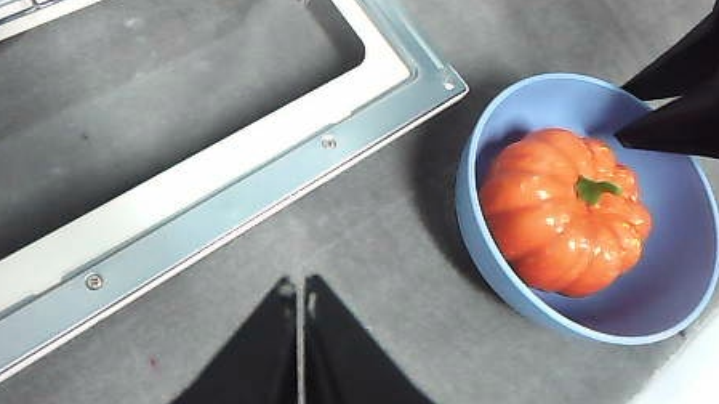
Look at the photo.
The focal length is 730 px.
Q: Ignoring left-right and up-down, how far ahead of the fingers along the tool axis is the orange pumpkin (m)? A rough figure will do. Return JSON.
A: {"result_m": 0.20}
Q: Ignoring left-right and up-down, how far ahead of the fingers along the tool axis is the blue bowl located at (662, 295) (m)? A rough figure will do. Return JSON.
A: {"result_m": 0.20}
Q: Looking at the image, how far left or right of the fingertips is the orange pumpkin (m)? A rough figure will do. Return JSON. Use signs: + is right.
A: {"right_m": 0.12}
